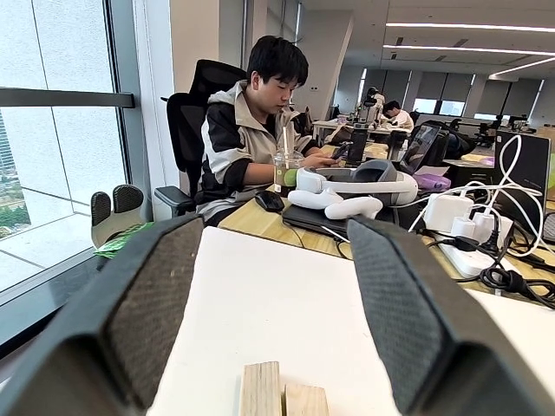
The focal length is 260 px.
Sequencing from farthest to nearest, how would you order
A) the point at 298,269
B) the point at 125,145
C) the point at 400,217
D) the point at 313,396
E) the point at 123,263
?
the point at 125,145 → the point at 400,217 → the point at 298,269 → the point at 313,396 → the point at 123,263

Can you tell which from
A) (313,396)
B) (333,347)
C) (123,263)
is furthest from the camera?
(333,347)

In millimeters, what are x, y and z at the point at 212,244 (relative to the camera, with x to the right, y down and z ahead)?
(-119, 56, 490)

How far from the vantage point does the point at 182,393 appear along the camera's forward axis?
244mm

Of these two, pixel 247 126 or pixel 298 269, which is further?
pixel 247 126

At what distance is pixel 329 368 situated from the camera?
279 mm

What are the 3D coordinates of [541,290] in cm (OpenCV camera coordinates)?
(44.5, 12.8, 43.6)

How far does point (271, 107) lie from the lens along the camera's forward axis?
101.7cm

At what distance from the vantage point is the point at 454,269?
0.491 metres

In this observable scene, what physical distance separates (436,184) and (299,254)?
70.9 centimetres

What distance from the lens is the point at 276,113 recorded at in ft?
3.491

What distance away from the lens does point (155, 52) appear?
132.7 centimetres

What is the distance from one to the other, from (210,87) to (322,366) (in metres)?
1.154

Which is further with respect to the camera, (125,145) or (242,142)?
(125,145)

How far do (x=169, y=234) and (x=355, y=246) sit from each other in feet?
0.198

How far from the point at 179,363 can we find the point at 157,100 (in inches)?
58.64

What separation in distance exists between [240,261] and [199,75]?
96.2cm

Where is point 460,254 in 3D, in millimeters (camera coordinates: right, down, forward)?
(350, 75, 498)

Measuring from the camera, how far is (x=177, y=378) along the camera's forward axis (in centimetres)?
25.7

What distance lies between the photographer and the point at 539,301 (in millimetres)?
409

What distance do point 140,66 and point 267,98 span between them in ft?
2.757

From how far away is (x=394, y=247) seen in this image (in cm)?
6.7
